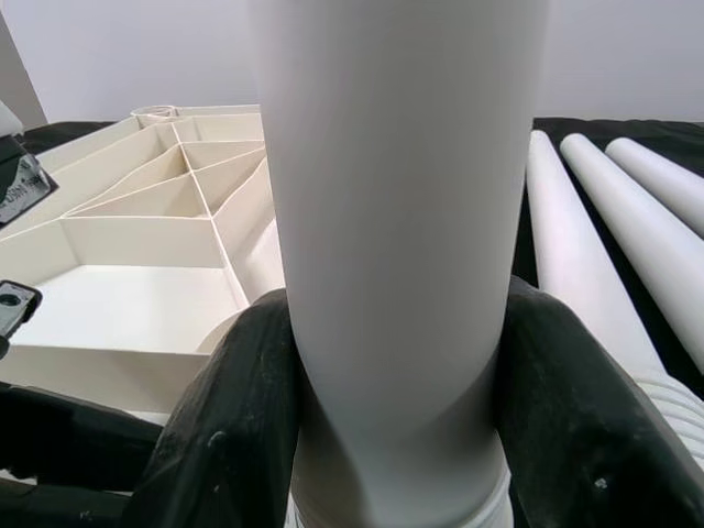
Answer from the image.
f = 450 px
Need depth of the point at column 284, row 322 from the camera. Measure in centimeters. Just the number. 7.1
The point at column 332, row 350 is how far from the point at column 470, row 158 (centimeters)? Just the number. 3.3
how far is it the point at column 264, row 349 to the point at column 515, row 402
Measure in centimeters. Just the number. 3.9
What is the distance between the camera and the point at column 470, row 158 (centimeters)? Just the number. 5.5
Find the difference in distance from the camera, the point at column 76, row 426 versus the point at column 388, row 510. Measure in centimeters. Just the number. 6.2
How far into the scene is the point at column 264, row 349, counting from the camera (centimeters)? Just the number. 6.4
